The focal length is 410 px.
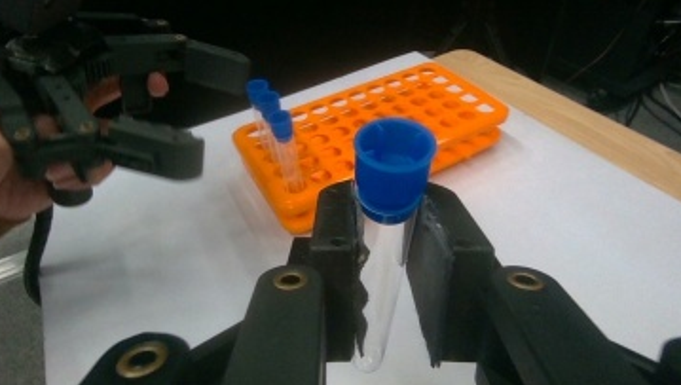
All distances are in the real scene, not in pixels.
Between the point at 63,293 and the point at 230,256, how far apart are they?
5.29 inches

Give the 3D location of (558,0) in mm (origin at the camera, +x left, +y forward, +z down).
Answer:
(-701, 1313, -615)

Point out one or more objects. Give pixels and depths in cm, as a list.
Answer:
- blue-capped tube [387,243]: 8.4 cm

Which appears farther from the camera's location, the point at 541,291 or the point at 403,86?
the point at 403,86

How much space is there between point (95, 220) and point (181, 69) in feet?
0.69

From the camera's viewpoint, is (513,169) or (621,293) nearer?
(621,293)

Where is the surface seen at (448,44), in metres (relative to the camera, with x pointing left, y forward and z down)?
(-0.402, 1.528, -0.550)

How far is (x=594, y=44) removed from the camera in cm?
133.5

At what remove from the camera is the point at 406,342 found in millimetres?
281

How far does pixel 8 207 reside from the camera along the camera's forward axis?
24.8cm

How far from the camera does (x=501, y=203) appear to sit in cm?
36.8

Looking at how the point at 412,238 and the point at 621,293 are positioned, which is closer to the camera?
the point at 412,238

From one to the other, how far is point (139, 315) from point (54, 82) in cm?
18.8

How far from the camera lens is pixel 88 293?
32.8cm

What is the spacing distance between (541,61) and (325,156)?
4.536 feet

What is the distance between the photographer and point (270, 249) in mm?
347

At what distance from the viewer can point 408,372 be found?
0.27 meters

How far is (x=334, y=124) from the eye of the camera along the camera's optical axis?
0.39 meters
